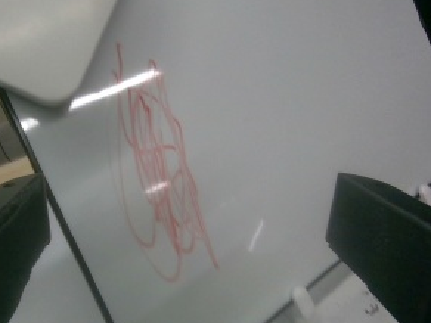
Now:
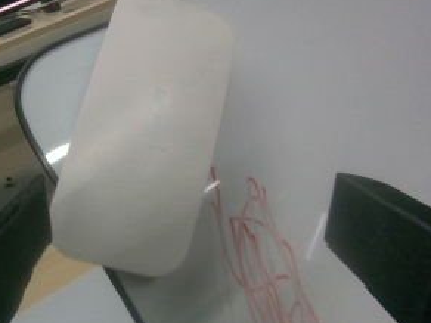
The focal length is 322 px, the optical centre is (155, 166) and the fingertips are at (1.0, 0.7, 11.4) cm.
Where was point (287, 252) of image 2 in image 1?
[176, 129]
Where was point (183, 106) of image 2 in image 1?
out of view
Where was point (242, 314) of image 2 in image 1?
[129, 169]
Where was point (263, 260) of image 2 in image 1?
[154, 129]
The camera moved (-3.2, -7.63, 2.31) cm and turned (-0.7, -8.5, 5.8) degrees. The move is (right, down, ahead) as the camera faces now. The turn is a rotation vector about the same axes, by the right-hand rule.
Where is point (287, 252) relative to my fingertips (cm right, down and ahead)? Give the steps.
Same point in image 1: (176, 129)
Lens distortion: small
Corrected for the turn = (176, 129) rotated by (0.7, 8.5, -5.8) degrees = (221, 120)
Shift in y = 120 - 252 = -132 px
Pixels from centre = 120 - 166 = -46 px
Depth = (focal length * move down - pixels from centre * move ahead) / shift = (322 * (-7.63) - (-46) * 2.31) / (-132) = (-2456.86 - (-106.26)) / (-132) = -2350.6 / (-132) = 17.8 cm
Right of the camera = (x - centre x) * depth / focal length = (287 - 155) * 17.8 / 322 = 7.3 cm
Down from the camera = (y - centre y) * depth / focal length = (252 - 166) * 17.8 / 322 = 4.8 cm
Offset = (right, down, depth) - fingertips = (7.3, 4.8, 17.8) - (1.0, 0.7, 11.4) = (6.3, 4.1, 6.4) cm
Would the fingertips close on that exact spot? no
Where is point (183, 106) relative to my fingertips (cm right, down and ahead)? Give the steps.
Same point in image 1: out of view, so can't triangulate
Estimated depth: about 16.4 cm
Right of the camera = (x - centre x) * depth / focal length = (183 - 155) * 16.4 / 322 = 1.4 cm
Down from the camera = (y - centre y) * depth / focal length = (106 - 166) * 16.4 / 322 = -3.1 cm
Offset = (right, down, depth) - fingertips = (1.4, -3.1, 16.4) - (1.0, 0.7, 11.4) = (0.4, -3.8, 5.0) cm
Would the fingertips close on that exact spot? no
